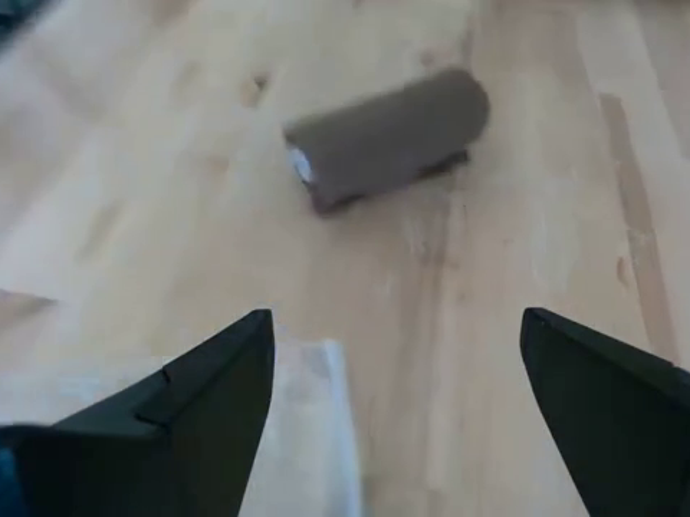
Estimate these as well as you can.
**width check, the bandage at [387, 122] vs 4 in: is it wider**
No

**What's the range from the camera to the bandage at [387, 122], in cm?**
23.3 cm

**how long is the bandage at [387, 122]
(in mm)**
109 mm

